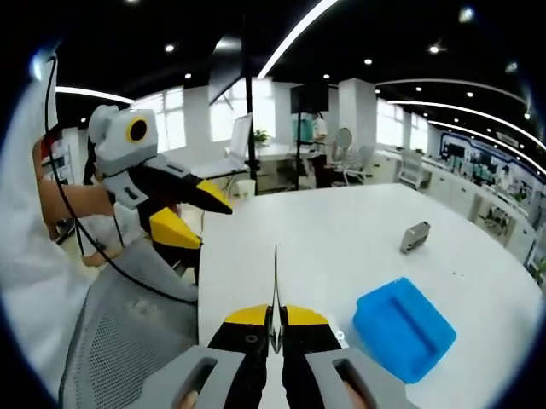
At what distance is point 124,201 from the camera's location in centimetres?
12.2

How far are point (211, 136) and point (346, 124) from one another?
126.95 inches

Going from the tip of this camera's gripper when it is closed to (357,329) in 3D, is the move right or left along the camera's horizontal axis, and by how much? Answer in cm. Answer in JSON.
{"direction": "right", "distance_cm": 13.1}

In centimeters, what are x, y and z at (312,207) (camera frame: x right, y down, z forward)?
(13.9, -4.3, 65.7)

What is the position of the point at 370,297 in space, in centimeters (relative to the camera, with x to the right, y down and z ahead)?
(15.3, 12.6, 24.0)

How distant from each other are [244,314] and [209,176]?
716 millimetres

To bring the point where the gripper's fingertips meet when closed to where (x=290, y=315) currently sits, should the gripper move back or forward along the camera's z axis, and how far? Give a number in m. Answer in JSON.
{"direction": "back", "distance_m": 0.037}

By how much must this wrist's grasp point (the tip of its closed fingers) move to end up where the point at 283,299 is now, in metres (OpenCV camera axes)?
(0.011, 0.085, 0.180)

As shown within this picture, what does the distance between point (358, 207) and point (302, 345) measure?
2.216ft

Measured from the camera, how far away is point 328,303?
0.290m

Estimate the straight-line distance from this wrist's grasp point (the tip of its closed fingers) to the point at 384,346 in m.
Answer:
0.188

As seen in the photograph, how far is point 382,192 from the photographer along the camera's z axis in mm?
818

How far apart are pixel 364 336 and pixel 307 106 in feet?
6.348

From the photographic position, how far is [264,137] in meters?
3.010

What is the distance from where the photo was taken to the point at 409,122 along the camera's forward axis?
4.222 meters

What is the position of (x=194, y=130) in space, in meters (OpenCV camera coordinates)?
(-1.893, -2.089, 3.598)

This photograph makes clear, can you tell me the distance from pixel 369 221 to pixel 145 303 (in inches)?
25.21

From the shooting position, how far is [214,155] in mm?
3987

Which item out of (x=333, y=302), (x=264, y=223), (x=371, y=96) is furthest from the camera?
(x=371, y=96)

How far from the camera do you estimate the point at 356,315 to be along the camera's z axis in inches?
9.44

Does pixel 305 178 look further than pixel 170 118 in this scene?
No

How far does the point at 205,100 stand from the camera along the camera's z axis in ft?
10.925

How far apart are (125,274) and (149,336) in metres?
0.098

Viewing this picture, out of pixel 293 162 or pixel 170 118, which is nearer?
pixel 293 162

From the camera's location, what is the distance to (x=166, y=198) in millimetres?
176

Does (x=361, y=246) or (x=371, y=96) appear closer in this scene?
(x=361, y=246)

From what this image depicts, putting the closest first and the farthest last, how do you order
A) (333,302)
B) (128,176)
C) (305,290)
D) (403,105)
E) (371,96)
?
(128,176), (333,302), (305,290), (371,96), (403,105)
